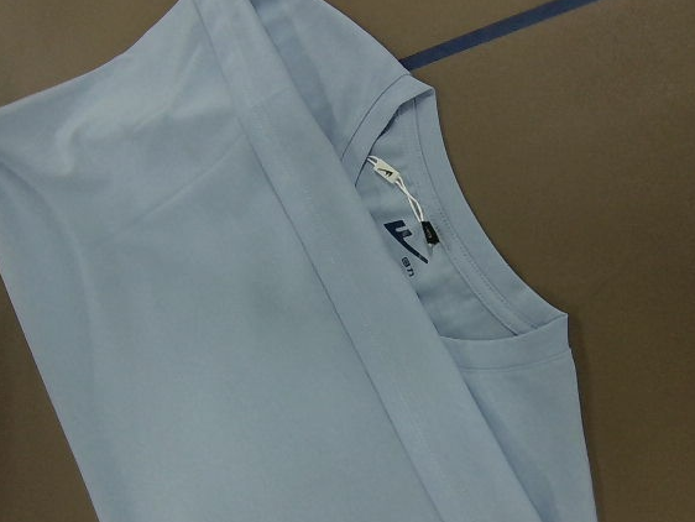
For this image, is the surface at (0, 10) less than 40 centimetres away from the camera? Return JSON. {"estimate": false}
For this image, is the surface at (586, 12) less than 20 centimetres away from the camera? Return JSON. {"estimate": false}
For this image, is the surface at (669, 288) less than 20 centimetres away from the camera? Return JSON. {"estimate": false}
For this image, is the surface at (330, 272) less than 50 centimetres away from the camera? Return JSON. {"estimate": true}
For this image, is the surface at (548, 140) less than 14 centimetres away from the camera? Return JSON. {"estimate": false}
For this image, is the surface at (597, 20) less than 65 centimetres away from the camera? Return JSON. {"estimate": true}
